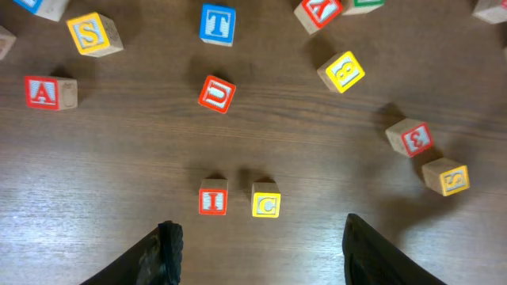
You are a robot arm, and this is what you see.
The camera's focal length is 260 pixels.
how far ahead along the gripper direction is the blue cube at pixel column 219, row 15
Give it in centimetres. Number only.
19.5
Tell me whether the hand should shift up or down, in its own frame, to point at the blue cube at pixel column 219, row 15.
up
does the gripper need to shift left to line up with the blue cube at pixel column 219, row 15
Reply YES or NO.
YES.
